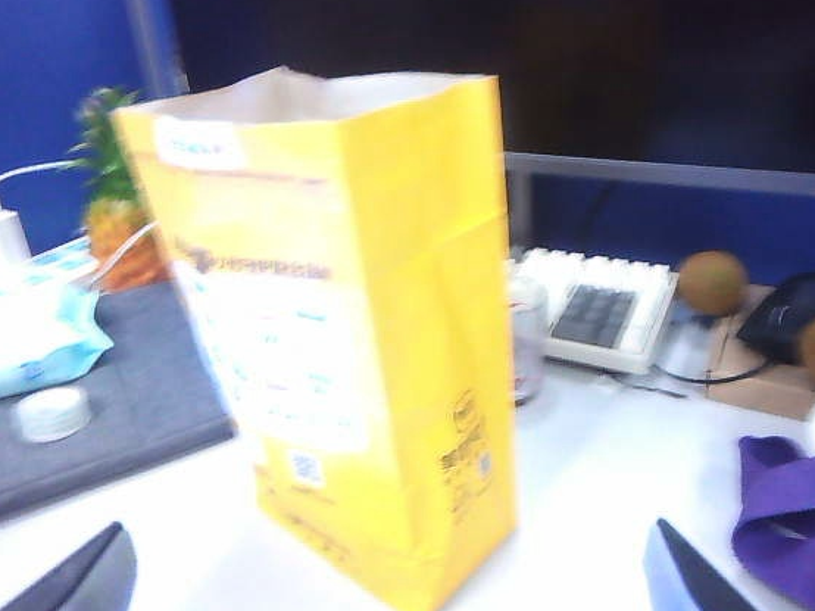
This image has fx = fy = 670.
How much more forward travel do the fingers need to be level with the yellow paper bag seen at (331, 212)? about 17.7 centimeters
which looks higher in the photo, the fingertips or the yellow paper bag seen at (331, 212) the yellow paper bag seen at (331, 212)
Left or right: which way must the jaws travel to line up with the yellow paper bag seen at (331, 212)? left
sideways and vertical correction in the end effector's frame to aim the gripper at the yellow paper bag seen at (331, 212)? 4.3 centimeters left, then 3.9 centimeters down
